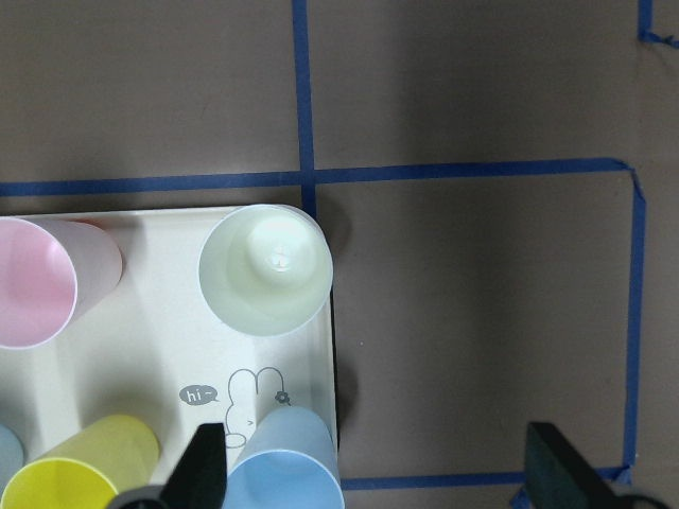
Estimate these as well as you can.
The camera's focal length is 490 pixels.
Which is farther away in this picture, the spot at pixel 20,312 or the spot at pixel 650,366?
Answer: spot at pixel 650,366
Estimate the camera's range to the spot at pixel 105,89. Give it in meters.
Answer: 0.341
How long would a straight line from the spot at pixel 20,312 to the spot at pixel 37,477 be? Give it in meters.
Answer: 0.106
how far apart the spot at pixel 105,89 and the spot at pixel 490,215
Give it in meters.
Answer: 0.285
Estimate, in the real 3D scene, the distance from the spot at pixel 204,310 to the spot at pixel 383,329. Give it in meters.
Answer: 0.134
Compute the depth of the spot at pixel 383,329 in camera coordinates. Give it in meters.
Answer: 0.368
